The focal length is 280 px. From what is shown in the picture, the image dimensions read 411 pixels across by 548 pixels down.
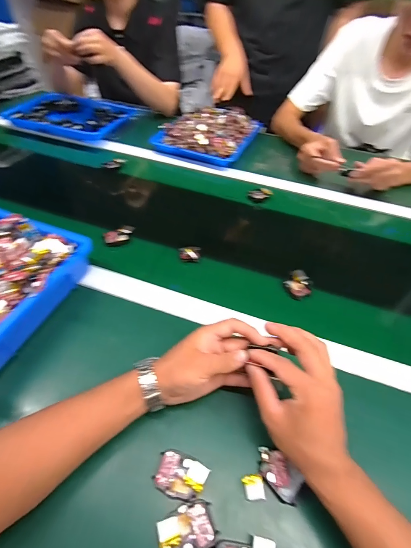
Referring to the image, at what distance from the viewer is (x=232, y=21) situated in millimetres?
872

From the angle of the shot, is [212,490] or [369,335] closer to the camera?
[212,490]

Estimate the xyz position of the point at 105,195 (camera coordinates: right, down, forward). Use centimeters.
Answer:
(-42.2, -33.0, 118.5)

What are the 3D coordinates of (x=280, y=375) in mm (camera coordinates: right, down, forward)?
(75, 101, 282)

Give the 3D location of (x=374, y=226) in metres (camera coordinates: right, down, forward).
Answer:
(0.422, -0.119, 0.705)

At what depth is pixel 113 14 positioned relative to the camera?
877 mm

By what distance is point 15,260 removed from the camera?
407 millimetres

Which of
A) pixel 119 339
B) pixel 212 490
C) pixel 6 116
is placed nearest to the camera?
pixel 212 490

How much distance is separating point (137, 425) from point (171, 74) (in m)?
1.086

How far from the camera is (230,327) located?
1.070 feet

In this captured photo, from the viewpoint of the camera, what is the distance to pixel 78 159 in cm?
92.7

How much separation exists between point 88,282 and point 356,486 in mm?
425

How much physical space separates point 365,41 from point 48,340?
1011mm

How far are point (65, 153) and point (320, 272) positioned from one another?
0.994 m

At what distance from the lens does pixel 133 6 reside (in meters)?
0.854

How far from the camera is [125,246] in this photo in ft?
1.763

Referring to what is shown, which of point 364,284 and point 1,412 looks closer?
point 1,412

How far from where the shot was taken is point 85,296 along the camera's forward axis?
0.449 metres

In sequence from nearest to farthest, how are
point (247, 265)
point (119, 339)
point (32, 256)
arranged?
point (32, 256)
point (119, 339)
point (247, 265)

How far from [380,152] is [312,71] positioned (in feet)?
1.033

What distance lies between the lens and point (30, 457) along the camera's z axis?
0.259 m

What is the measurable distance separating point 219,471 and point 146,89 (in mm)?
964

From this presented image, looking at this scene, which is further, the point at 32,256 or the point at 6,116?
the point at 6,116
